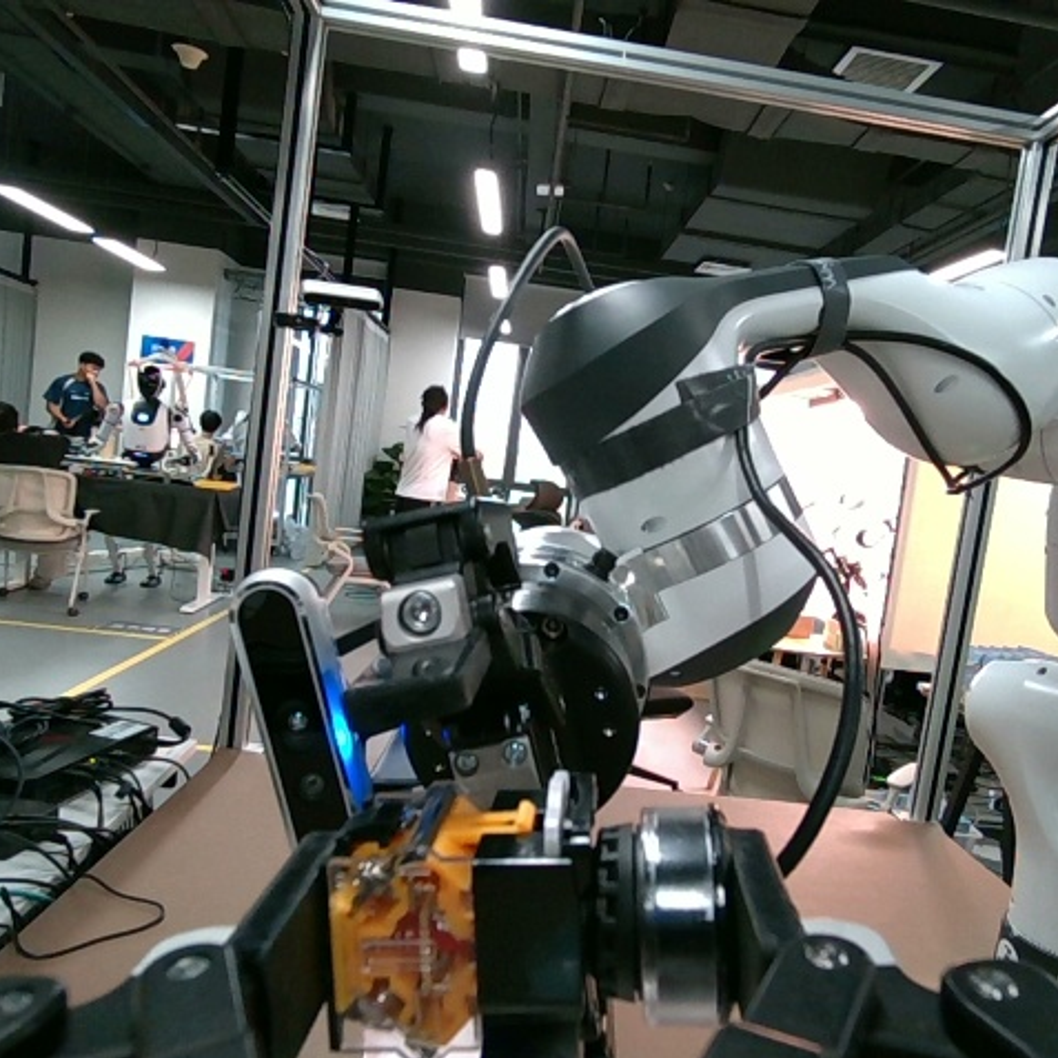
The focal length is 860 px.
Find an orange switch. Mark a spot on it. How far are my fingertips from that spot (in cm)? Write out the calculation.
Where the fingertips would meet: at (536, 866), depth ≈ 16.4 cm
Orange switch: at (418, 917), depth ≈ 13.4 cm
Forward = object depth − fingertip depth = 13.4 − 16.4 = -3.0 cm
Right of the fingertips ≈ -1.7 cm
Down from the fingertips ≈ -0.4 cm
Distance = √(forward² + right² + down²) = √((-3.0)² + (-1.7)² + (-0.4)²) = 3.5 cm
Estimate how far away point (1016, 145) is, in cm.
139.5
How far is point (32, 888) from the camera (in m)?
0.909
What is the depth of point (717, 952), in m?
0.131
